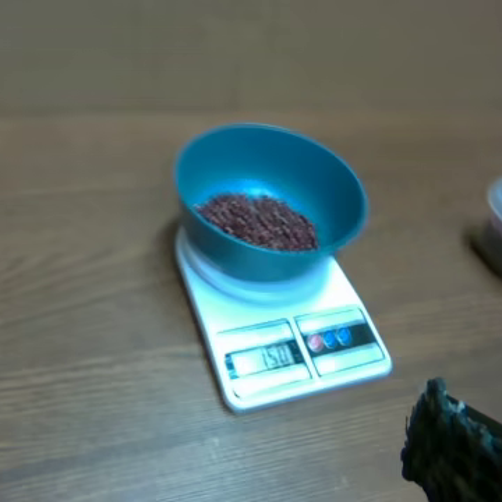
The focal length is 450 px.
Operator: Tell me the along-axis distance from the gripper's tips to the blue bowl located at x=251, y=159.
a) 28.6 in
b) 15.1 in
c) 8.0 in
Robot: b)
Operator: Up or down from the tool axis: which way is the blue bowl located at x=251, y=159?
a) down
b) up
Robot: a)
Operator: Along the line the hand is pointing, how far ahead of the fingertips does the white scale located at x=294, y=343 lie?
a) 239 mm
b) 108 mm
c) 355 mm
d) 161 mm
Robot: a)
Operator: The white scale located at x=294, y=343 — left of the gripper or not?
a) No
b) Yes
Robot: a)
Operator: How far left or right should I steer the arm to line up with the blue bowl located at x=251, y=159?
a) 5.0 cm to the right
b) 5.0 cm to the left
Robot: a)
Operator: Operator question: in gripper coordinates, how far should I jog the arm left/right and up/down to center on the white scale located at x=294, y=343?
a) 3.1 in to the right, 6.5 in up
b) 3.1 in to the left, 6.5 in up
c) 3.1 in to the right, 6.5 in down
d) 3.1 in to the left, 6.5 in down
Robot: c)
